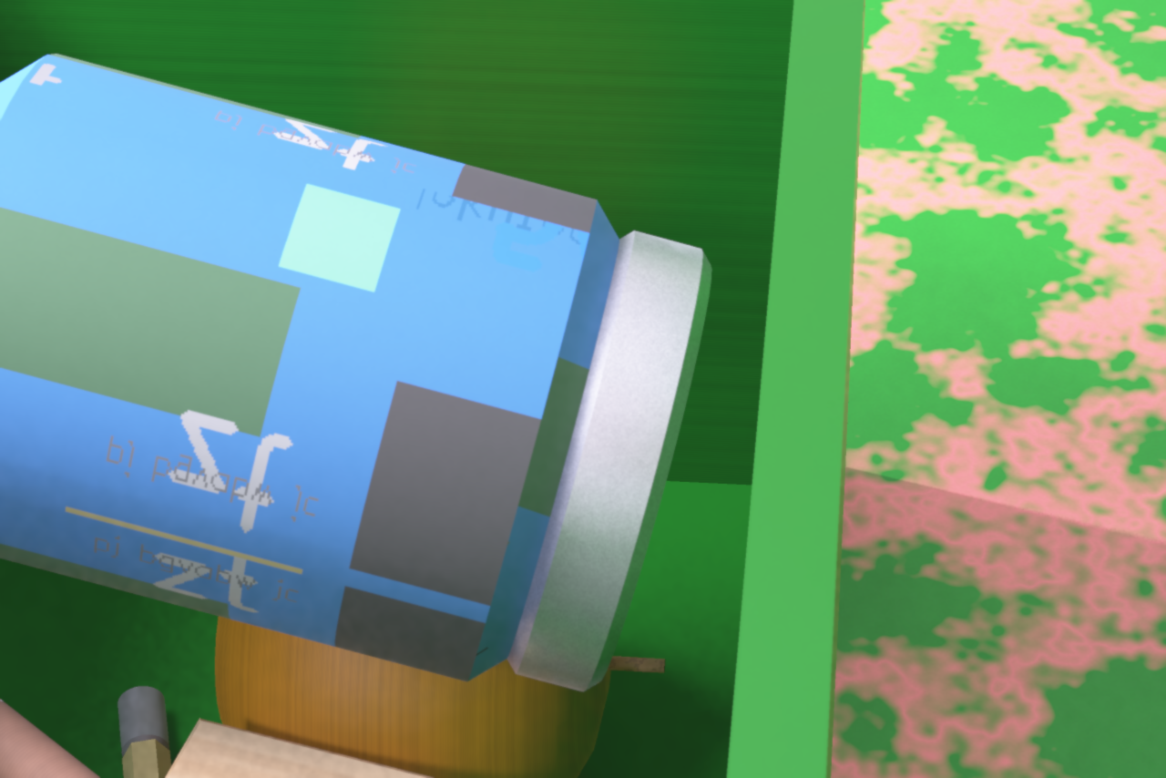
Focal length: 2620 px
the jar at column 329, row 378 / the surface at column 547, row 294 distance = 34 millimeters.
front-most of the surface at column 743, row 596, the jar at column 329, row 378 = The surface at column 743, row 596.
range to the surface at column 795, row 92 = 385 millimeters.
camera depth of the surface at column 246, row 379 = 376 millimeters.
